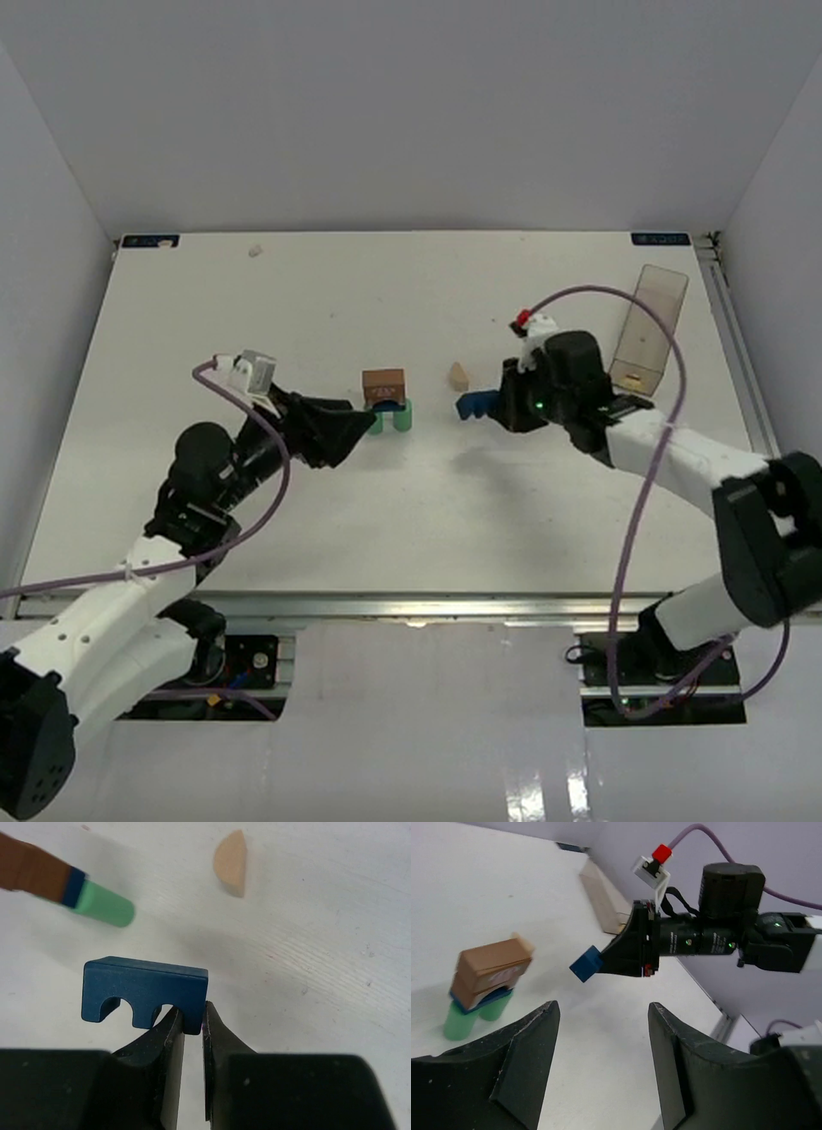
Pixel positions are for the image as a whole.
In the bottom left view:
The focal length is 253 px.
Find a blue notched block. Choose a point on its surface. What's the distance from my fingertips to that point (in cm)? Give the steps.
Where the fingertips would meet: pixel (194, 1007), depth ≈ 14.9 cm
Blue notched block: pixel (144, 989), depth ≈ 12.1 cm
Ahead = object depth − fingertip depth = 12.1 − 14.9 = -2.8 cm
Right of the fingertips ≈ -2.3 cm
Down from the fingertips ≈ -1.2 cm
Total distance = √(ahead² + right² + down²) = √((-2.8)² + (-2.3)² + (-1.2)²) = 3.8 cm
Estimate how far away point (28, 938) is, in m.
0.295
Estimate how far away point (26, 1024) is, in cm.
29.4
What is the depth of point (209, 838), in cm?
23.0
